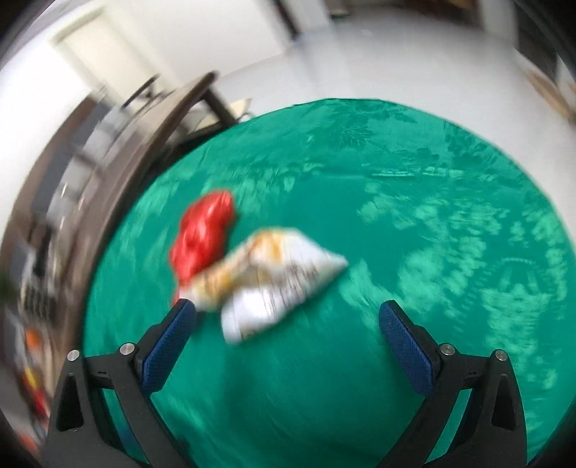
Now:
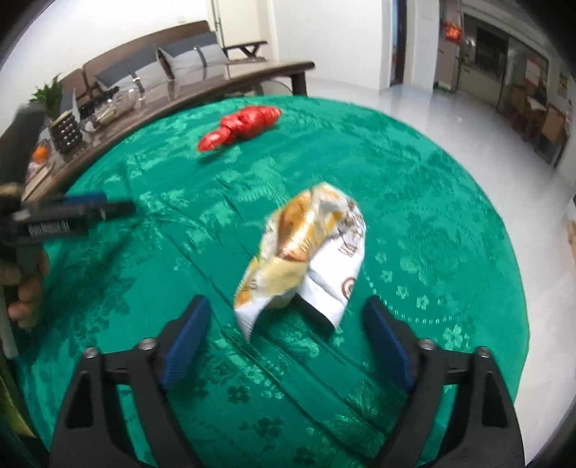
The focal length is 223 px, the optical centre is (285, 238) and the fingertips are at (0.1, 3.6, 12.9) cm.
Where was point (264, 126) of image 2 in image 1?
[224, 229]
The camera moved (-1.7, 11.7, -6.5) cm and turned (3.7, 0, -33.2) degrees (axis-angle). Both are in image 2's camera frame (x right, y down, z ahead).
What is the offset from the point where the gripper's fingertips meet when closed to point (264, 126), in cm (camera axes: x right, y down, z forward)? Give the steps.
In image 1: (224, 229)
Lens distortion: too large to triangulate
Depth by eye: about 26.8 cm
Right of the camera: about -2.8 cm
Down from the camera: about -14.9 cm
From the fingertips = (right, down, depth) - fingertips = (-2.8, -14.9, 26.8) - (0.1, 3.6, 12.9) = (-2.9, -18.5, 13.9) cm
Between the fingers? no
